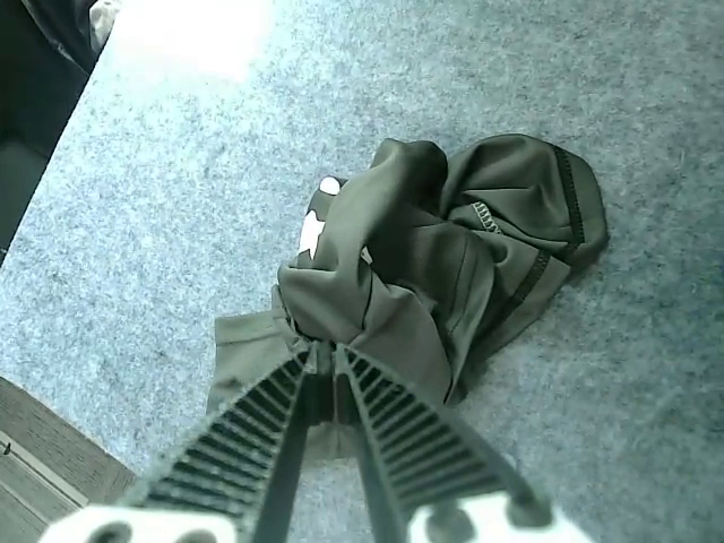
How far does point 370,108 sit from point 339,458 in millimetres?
221

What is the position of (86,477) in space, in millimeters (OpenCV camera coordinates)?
(-605, 455, 1134)

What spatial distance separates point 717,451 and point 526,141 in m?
0.189

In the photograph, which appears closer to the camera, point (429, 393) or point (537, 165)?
point (429, 393)

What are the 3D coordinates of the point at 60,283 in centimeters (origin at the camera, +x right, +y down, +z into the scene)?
(-22.2, 0.8, 38.0)

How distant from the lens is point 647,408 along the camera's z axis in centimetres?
27.0

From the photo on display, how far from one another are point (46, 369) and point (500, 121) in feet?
1.175

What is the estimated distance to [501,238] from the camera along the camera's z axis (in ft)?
0.895

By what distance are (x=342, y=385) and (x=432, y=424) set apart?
29 millimetres

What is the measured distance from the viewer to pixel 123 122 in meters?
0.380

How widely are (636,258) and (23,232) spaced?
0.427 metres

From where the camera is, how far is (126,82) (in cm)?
38.4

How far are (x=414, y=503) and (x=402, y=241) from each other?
0.177 m

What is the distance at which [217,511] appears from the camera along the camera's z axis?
0.255 ft

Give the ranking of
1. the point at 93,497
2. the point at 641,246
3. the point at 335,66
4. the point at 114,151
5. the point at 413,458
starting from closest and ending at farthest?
the point at 413,458 < the point at 641,246 < the point at 335,66 < the point at 114,151 < the point at 93,497

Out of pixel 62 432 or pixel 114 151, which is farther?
pixel 62 432

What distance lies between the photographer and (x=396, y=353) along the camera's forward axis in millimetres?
237

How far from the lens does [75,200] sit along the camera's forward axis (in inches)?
15.13

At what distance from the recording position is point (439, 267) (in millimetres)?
259

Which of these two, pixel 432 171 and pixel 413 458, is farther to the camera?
pixel 432 171

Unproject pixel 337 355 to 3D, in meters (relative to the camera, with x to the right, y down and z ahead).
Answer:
(-0.006, 0.021, 0.129)

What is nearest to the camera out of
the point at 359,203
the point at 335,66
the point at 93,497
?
the point at 359,203

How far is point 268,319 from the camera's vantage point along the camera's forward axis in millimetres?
327
